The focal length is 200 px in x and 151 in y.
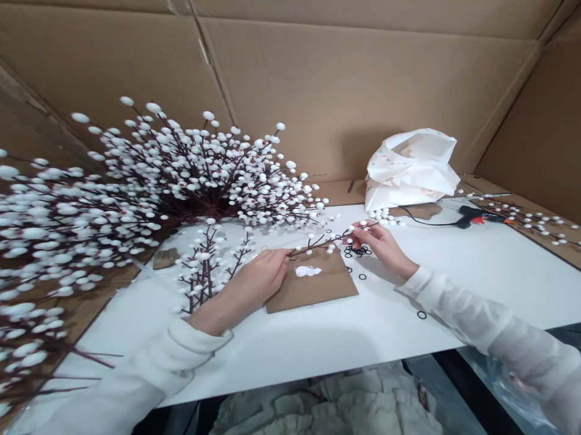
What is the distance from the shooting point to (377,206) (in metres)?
0.477

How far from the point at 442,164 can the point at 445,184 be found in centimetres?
6.5

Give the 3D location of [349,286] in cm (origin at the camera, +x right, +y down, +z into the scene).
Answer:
(10.1, 15.5, 31.8)

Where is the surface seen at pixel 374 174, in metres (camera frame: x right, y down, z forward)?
(0.220, -0.152, 0.477)

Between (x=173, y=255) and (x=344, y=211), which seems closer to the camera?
(x=173, y=255)

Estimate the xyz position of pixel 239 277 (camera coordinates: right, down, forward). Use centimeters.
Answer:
(-6.7, 11.1, 29.5)

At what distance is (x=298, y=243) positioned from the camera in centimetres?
41.9

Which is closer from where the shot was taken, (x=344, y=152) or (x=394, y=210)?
(x=394, y=210)

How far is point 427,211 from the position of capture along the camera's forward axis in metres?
0.463

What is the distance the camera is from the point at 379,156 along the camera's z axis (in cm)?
41.1

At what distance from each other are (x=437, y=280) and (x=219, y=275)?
1.166 ft

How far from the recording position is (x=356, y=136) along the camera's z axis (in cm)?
54.2

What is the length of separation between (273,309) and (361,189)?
48.4 centimetres

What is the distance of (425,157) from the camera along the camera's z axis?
419mm

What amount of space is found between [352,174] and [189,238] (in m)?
0.512

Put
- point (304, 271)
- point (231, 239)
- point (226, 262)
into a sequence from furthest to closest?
point (231, 239) > point (226, 262) > point (304, 271)

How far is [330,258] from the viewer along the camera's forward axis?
1.223 ft

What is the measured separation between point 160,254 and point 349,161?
0.565 meters

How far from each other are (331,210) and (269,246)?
20.2cm

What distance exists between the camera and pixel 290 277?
1.145 ft

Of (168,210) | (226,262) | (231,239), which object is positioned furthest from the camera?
(168,210)

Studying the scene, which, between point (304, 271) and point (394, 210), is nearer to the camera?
point (304, 271)

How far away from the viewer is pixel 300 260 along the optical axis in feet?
1.246
